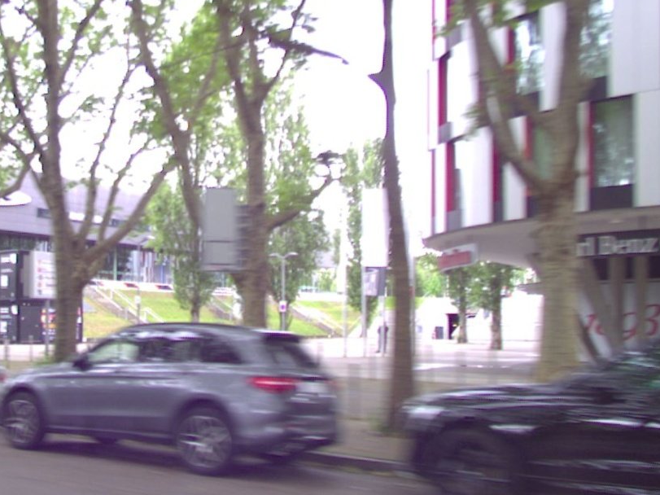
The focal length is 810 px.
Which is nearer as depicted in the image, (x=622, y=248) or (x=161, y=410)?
(x=161, y=410)

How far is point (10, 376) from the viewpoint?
998 centimetres

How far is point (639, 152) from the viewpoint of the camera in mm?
24175

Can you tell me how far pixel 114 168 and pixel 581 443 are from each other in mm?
21840

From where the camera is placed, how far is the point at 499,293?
56961 mm

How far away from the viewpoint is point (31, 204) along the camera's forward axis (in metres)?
73.6

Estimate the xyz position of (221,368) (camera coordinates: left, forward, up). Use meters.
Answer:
(1.15, 8.57, -1.24)

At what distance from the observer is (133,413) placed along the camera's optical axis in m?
8.90

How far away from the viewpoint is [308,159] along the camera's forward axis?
2441cm

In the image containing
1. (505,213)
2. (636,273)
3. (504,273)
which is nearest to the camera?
(505,213)

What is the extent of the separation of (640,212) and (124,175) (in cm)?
1530

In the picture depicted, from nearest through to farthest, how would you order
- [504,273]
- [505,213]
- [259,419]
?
[259,419] < [505,213] < [504,273]

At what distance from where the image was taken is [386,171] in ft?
36.2

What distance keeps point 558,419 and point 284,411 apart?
2.68 m

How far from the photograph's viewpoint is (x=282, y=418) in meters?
8.29

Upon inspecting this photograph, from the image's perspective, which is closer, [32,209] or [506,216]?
[506,216]

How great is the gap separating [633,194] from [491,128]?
8.85 m

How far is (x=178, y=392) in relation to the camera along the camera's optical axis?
8688 mm

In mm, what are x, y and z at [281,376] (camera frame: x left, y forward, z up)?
(517, 8469, -1301)

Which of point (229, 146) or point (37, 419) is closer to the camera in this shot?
point (37, 419)

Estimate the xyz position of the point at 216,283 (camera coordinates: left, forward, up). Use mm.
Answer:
(7362, 52027, -2256)

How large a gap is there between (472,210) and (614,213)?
4.40 m

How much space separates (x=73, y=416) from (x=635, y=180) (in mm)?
19418
